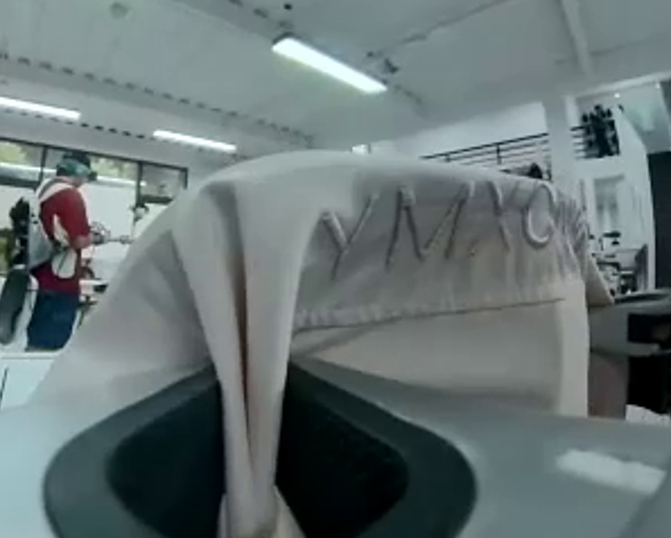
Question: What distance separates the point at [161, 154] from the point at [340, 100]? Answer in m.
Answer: ~2.74 meters

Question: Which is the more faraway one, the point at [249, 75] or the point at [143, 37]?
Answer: the point at [249, 75]

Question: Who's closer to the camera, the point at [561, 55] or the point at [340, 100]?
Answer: the point at [561, 55]

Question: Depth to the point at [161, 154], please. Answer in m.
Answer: ~4.40 meters

